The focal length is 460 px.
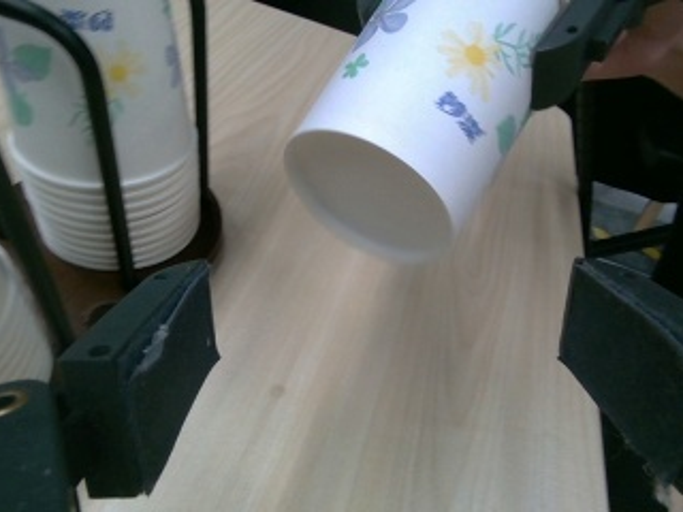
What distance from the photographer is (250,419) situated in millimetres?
192

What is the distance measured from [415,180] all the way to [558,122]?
400 millimetres

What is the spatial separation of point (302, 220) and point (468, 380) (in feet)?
0.43

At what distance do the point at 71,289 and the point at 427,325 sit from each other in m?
0.17

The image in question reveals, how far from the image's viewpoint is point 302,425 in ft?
0.64

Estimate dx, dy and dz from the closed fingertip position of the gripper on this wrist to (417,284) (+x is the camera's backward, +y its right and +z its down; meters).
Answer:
(-0.151, 0.033, 0.009)

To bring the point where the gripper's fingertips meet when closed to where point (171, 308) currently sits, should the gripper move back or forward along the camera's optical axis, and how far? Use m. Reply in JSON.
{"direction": "back", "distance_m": 0.034}

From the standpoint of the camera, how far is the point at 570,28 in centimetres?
13.4

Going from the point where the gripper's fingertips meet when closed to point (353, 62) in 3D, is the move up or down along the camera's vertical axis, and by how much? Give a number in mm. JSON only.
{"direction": "up", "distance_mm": 61}

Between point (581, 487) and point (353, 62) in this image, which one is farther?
point (581, 487)

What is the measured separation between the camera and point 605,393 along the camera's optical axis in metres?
0.08

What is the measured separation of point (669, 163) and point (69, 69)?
0.41 m

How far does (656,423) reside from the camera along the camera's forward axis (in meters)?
0.07

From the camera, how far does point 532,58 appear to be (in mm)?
133

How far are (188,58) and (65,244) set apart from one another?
0.785 ft

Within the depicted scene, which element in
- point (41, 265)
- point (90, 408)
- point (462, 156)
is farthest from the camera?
point (41, 265)

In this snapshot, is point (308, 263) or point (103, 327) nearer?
point (103, 327)

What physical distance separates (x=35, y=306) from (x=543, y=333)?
0.797ft

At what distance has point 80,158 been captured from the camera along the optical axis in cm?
16.8

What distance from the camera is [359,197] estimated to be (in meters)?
0.14

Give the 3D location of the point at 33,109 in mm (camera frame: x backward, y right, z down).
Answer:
(-156, -105, -50)

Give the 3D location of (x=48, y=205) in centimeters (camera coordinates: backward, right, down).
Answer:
(-18.5, -11.7, -2.0)

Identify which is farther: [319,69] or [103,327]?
[319,69]

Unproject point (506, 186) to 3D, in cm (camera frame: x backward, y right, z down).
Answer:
(-35.6, 12.7, -5.4)

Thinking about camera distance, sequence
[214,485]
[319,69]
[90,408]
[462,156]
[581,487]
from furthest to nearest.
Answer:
[319,69] → [581,487] → [214,485] → [462,156] → [90,408]

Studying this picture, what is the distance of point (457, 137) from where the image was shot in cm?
12.1

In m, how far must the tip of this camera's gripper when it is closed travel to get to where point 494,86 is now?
0.06
